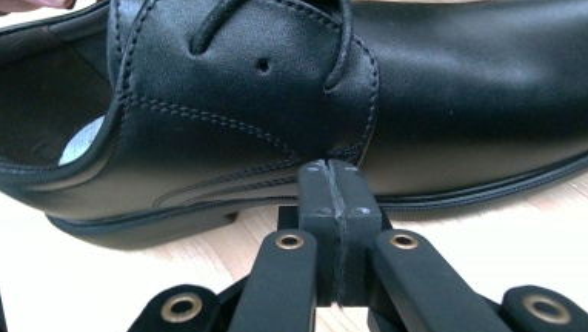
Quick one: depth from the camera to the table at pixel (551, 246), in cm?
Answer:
13.2 centimeters
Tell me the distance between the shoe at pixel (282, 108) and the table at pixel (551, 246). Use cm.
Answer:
12.3 centimeters
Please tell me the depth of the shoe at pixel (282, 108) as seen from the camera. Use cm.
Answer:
9.5 centimeters
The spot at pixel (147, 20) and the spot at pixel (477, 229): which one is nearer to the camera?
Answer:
the spot at pixel (147, 20)
